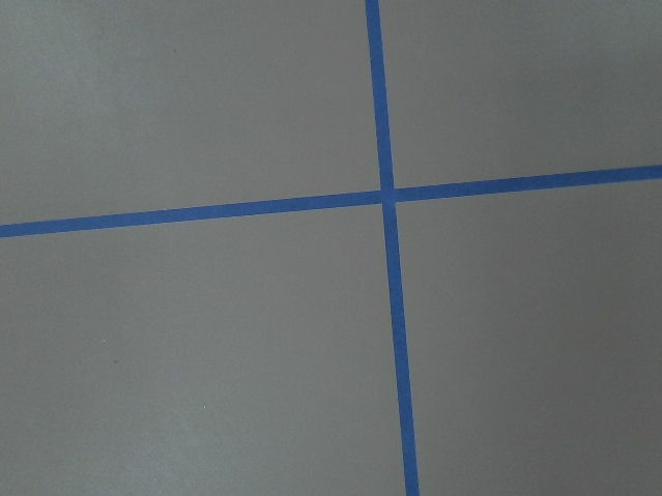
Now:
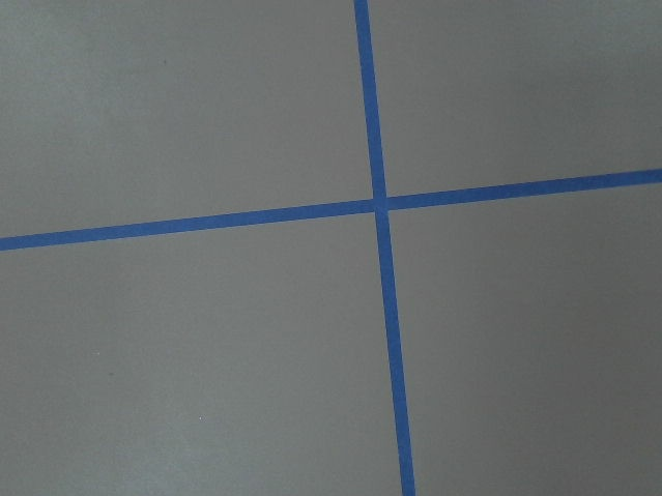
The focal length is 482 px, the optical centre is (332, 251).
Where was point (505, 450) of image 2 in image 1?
[508, 443]
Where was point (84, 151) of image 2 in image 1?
[92, 139]
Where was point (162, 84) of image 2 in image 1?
[171, 72]
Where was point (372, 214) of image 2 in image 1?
[379, 206]
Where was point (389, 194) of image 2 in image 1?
[396, 185]
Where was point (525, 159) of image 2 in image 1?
[533, 153]
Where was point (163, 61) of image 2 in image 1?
[172, 50]
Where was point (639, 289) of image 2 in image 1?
[645, 284]
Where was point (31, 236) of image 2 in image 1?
[38, 223]
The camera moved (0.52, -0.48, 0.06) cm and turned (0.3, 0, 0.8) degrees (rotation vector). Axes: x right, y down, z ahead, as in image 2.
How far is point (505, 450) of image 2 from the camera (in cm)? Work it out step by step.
In image 1: (508, 443)
Lens distortion: small
Corrected for the turn = (508, 443) rotated by (-0.3, 0, -0.8) degrees = (511, 443)
Shift in y = 443 - 450 = -7 px, too small to triangulate
Depth ≈ 35.5 cm
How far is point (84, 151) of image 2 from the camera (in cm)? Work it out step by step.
In image 1: (92, 139)
Lens distortion: small
Corrected for the turn = (92, 139) rotated by (-0.3, 0, -0.8) degrees = (91, 145)
Shift in x = 91 - 84 = 7 px, too small to triangulate
Depth ≈ 37.3 cm
